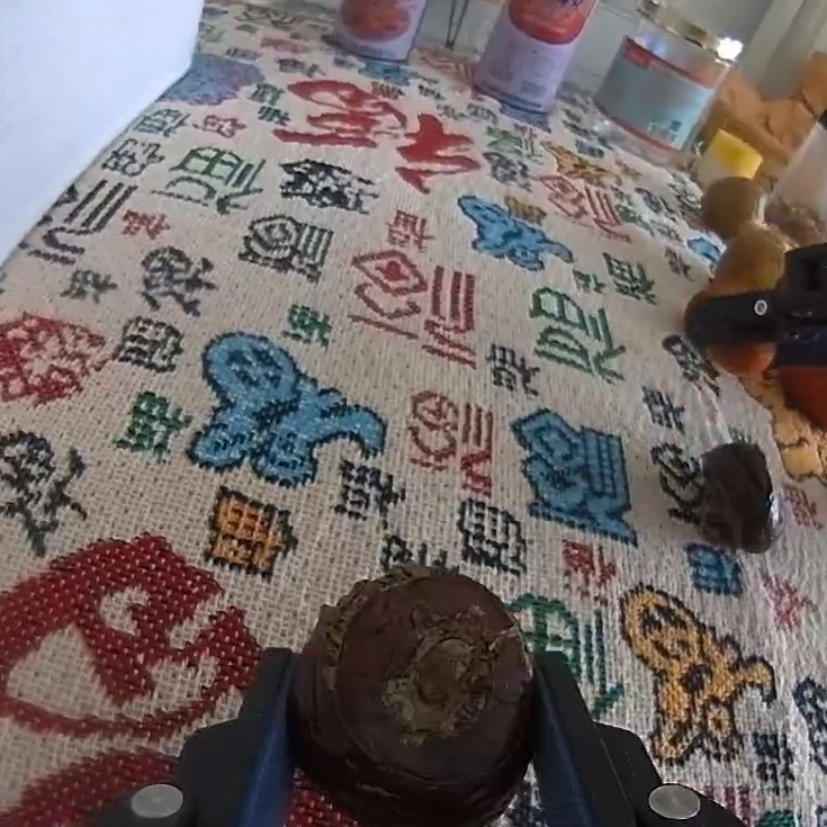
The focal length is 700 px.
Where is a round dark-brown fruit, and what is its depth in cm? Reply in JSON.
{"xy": [408, 719], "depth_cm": 9.4}
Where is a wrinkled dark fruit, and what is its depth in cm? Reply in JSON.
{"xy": [740, 511], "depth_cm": 21.1}
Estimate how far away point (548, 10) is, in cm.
39.9
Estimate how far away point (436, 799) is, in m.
0.090
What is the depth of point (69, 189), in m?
0.247
